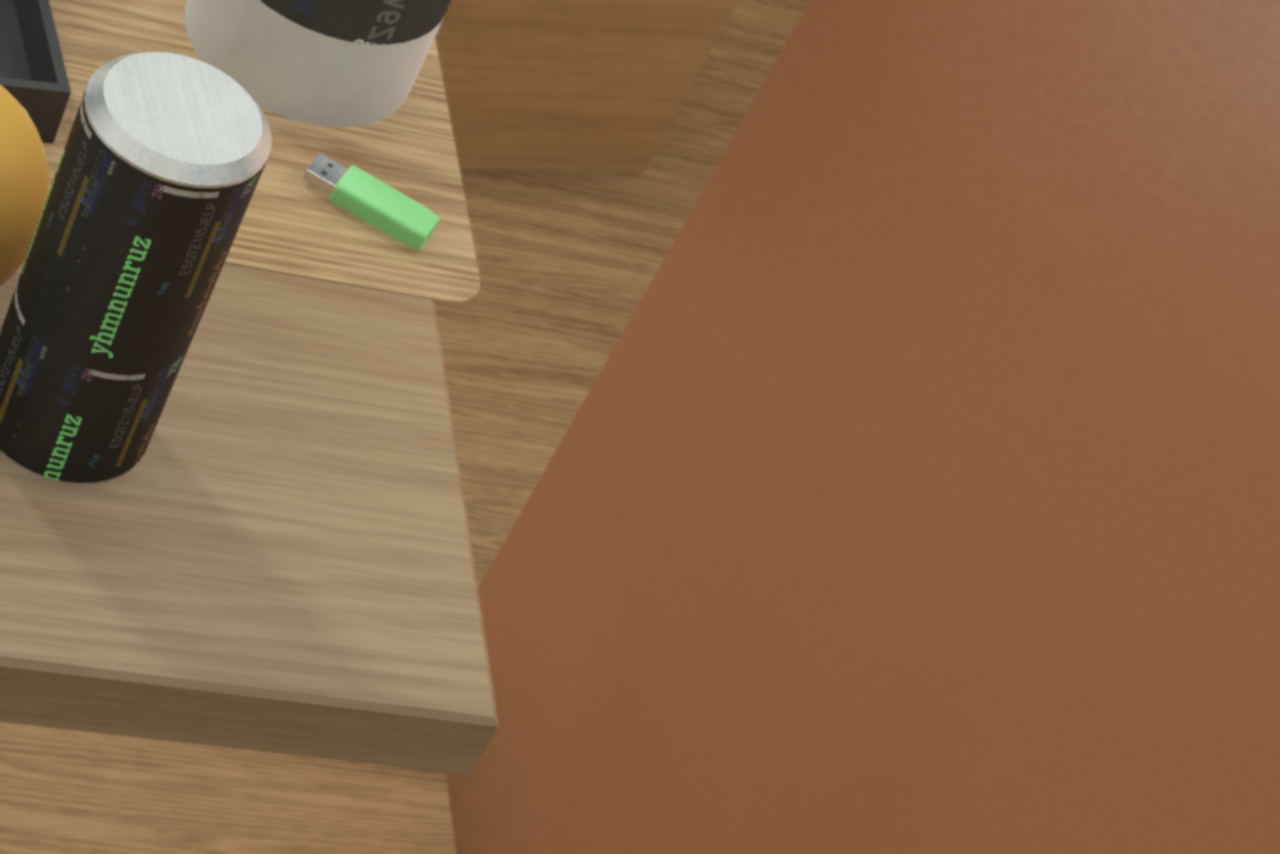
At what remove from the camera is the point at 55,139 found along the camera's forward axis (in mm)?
929

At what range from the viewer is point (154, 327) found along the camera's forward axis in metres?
0.781

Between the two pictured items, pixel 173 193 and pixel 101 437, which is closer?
pixel 173 193

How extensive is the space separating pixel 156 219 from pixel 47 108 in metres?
0.184

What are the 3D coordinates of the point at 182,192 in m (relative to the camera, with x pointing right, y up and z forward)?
(-0.124, 0.064, 0.743)

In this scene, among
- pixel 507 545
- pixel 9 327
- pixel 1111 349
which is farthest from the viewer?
pixel 507 545

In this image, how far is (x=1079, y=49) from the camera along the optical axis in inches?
48.87

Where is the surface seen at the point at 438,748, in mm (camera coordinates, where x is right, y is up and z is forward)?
(-61, -98, 837)

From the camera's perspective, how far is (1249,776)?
1.043 metres

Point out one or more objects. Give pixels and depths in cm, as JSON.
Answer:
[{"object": "can", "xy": [124, 262], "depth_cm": 76.0}]

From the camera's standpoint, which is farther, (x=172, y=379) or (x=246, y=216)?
(x=246, y=216)

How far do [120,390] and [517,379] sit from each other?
53.21 inches

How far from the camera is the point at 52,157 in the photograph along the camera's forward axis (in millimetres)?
922

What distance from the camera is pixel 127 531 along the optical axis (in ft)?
2.705

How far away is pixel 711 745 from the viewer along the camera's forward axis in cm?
147.9

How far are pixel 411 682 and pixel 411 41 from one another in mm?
262

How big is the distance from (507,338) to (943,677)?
3.153ft

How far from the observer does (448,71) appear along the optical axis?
219.3 cm
